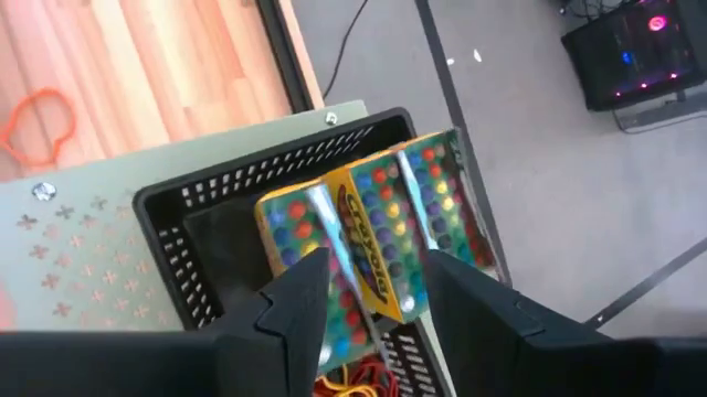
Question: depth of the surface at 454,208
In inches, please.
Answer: Measured from the camera, the surface at 454,208 is 6.3 in away.

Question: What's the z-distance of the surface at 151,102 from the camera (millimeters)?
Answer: The z-distance from the camera to the surface at 151,102 is 347 mm.

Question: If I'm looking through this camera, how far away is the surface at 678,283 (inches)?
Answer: The surface at 678,283 lies at roughly 87.0 in from the camera.

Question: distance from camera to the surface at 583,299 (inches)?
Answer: The estimated depth of the surface at 583,299 from the camera is 72.4 in.

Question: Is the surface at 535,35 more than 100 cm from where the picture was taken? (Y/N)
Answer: Y

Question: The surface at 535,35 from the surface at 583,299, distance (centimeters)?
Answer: The distance separating the surface at 535,35 and the surface at 583,299 is roughly 141.4 cm.

